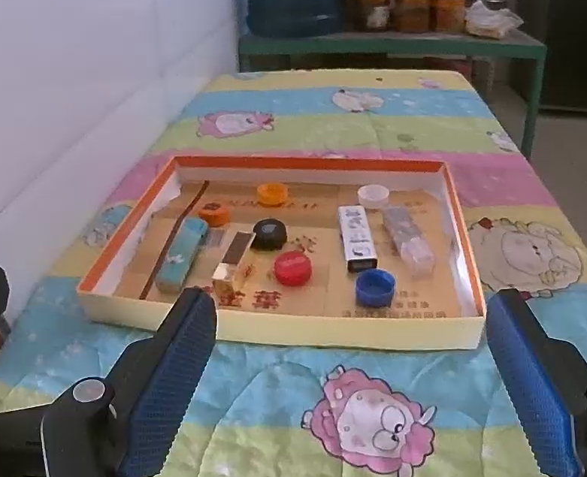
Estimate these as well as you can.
Q: Is the surface at (x=29, y=121) or the surface at (x=275, y=460) the nearer one? Use a full sentence.
A: The surface at (x=29, y=121) and the surface at (x=275, y=460) differ in depth, and the closer of them is the surface at (x=275, y=460).
Q: How far is the surface at (x=74, y=256) from where the picture was taken? Use m. Round it. Use a full sentence.
A: The estimated depth of the surface at (x=74, y=256) from the camera is 0.42 meters.
Q: From the camera, how far is the surface at (x=478, y=31)? Use m. Round it. Use a full sentence.
A: The surface at (x=478, y=31) lies at roughly 1.05 meters from the camera.
